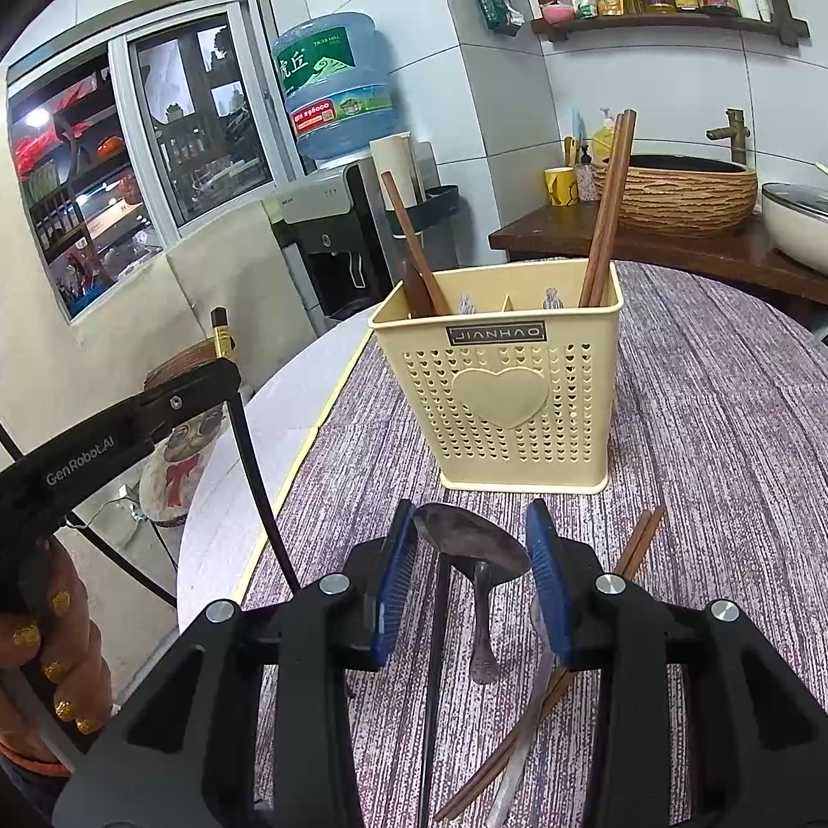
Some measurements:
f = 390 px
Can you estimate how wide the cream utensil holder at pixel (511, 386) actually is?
Around 129 millimeters across.
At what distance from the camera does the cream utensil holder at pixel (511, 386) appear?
That's 220 millimeters.
